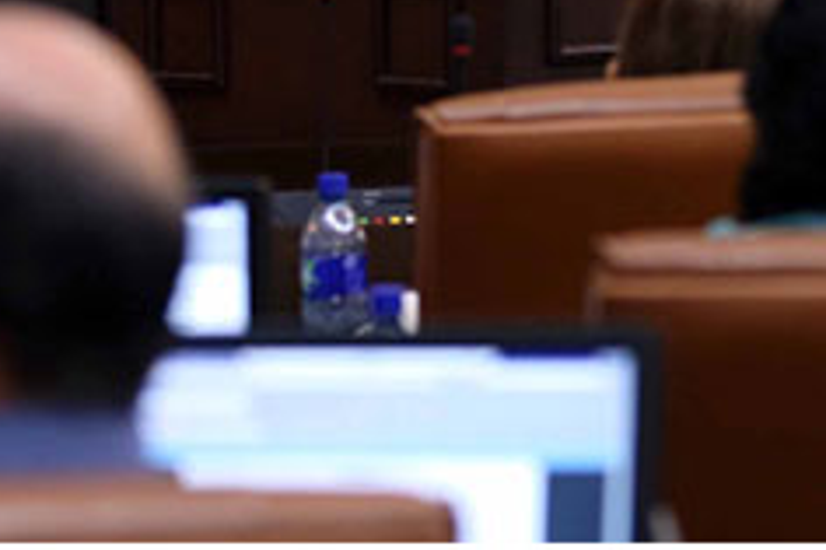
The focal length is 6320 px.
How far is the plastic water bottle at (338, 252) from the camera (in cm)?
624.2
